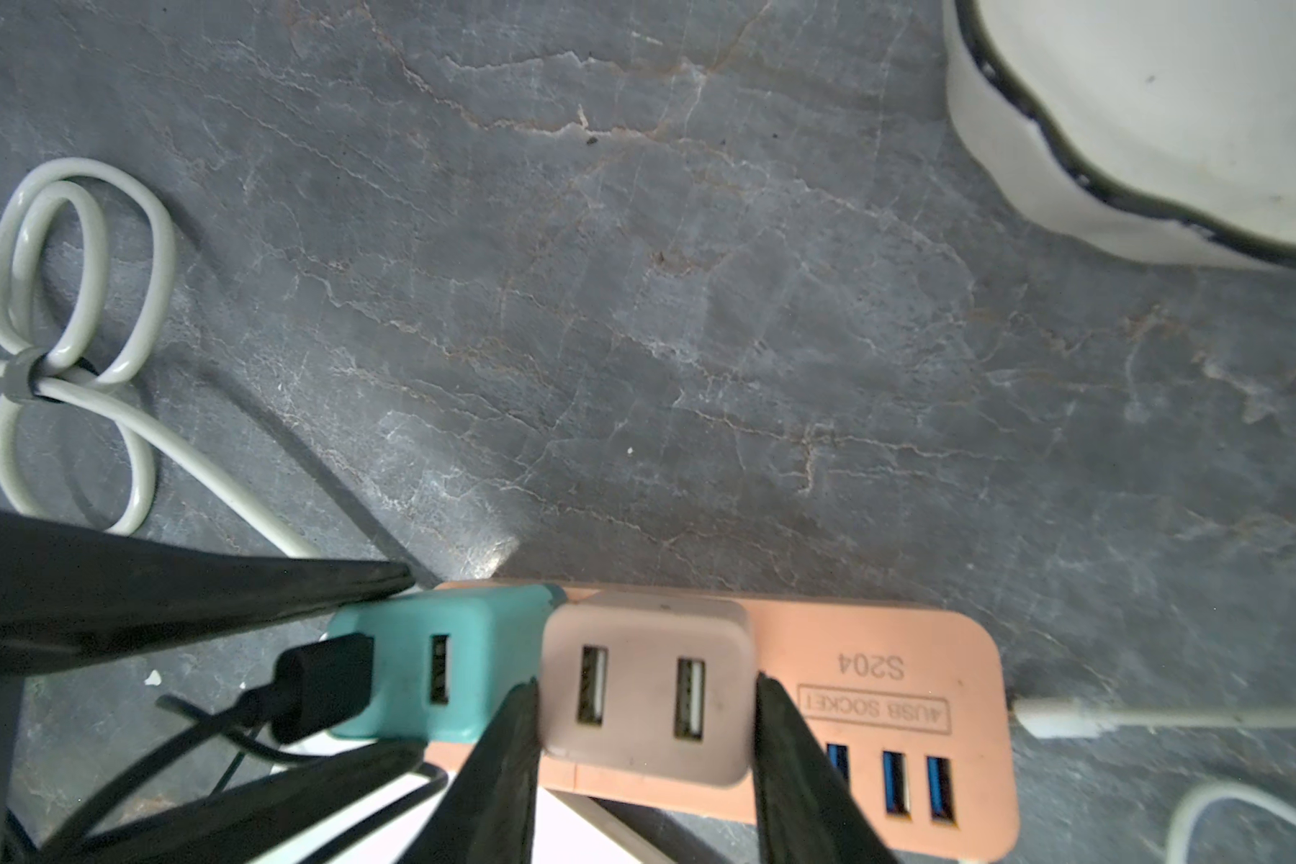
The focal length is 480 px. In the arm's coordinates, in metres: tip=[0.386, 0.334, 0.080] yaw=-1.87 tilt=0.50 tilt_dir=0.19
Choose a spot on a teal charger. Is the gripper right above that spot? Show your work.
Teal charger: at (459, 640)
Going straight down, the gripper lands at: (648, 705)
Gap right in the image ≈ -0.036 m
Gap up in the image ≈ 0.012 m
Image right, in the arm's axes = (cos(yaw), sin(yaw)) = (cos(-1.87), sin(-1.87)) = (-0.295, -0.956)
Image up, in the arm's axes = (-sin(yaw), cos(yaw)) = (0.956, -0.295)
Move = gap right × image right + gap up × image up = -0.036 × (-0.295, -0.956) + 0.012 × (0.956, -0.295) = (0.022, 0.031) m
Target = tip + move = (0.386, 0.334) + (0.022, 0.031) = (0.408, 0.365) m
Distance to move = √(0.022² + 0.031²) = 0.038 m
Lined up (within 0.02 m)? 0.038 ≥ 0.02, so no
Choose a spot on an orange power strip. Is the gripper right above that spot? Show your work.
Orange power strip: at (891, 676)
Going straight down, the gripper lands at: (648, 705)
Gap right in the image ≈ 0.050 m
Gap up in the image ≈ -0.003 m
Image right, in the arm's axes = (cos(yaw), sin(yaw)) = (cos(-1.87), sin(-1.87)) = (-0.295, -0.956)
Image up, in the arm's axes = (-sin(yaw), cos(yaw)) = (0.956, -0.295)
Move = gap right × image right + gap up × image up = 0.050 × (-0.295, -0.956) + (-0.003) × (0.956, -0.295) = (-0.018, -0.047) m
Target = tip + move = (0.386, 0.334) + (-0.018, -0.047) = (0.368, 0.287) m
Distance to move = √((-0.018)² + (-0.047)²) = 0.050 m
Lined up (within 0.02 m)? 0.050 ≥ 0.02, so no
